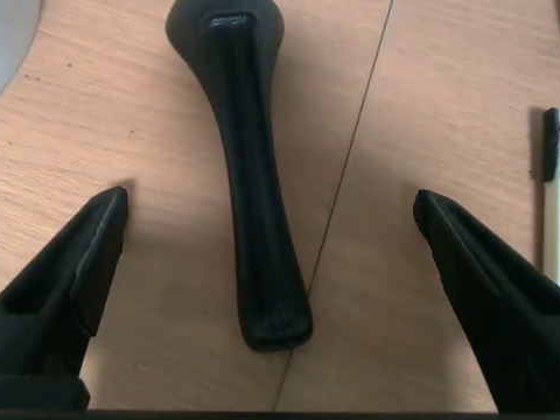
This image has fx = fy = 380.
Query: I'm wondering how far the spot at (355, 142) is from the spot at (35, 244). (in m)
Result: 0.119
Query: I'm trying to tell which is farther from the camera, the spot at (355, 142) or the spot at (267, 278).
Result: spot at (355, 142)
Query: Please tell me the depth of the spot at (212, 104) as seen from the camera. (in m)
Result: 0.133
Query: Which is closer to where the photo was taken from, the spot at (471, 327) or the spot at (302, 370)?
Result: spot at (471, 327)
